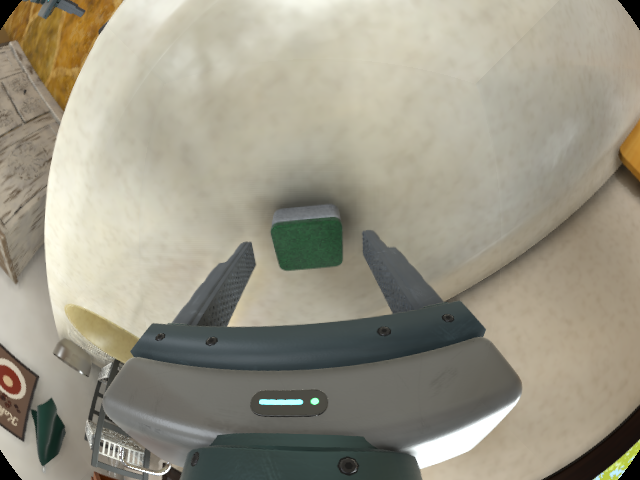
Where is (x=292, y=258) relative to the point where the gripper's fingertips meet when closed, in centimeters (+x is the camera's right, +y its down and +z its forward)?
(-1.4, 1.0, 0.5)

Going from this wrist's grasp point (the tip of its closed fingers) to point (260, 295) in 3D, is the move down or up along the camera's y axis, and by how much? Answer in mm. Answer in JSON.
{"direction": "down", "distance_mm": 66}

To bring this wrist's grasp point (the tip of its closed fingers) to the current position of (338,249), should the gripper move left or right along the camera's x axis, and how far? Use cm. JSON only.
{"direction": "right", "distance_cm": 2.8}

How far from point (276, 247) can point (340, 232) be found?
58 mm

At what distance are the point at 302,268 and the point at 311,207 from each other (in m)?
0.059

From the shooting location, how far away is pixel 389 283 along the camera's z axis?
13.1 centimetres

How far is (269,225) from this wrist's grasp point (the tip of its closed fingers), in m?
0.047

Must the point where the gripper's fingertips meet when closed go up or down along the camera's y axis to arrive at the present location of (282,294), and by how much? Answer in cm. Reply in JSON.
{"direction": "down", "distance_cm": 6.4}

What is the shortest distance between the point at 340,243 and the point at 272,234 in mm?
60

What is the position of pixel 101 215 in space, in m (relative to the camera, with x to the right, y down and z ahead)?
(-0.271, -0.030, 0.194)

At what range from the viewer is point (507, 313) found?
0.847 feet

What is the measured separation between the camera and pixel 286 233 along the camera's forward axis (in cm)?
19.4

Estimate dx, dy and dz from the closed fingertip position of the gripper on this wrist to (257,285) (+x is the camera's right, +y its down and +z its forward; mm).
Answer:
(-68, 50, 72)

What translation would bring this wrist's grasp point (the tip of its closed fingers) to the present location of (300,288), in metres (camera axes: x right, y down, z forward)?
(-0.014, 0.054, 0.080)

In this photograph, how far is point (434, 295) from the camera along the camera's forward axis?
9.9cm

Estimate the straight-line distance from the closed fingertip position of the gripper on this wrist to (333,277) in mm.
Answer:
84

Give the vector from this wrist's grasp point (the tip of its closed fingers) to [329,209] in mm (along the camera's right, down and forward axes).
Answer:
(20, -35, -5)

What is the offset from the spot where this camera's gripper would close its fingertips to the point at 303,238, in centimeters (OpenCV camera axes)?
(-0.3, -0.9, -1.0)

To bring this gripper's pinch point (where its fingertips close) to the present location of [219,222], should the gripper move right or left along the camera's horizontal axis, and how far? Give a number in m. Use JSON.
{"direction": "left", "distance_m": 0.090}

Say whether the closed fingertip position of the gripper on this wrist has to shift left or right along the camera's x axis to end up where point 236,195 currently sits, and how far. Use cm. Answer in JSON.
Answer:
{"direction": "left", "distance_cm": 6.6}
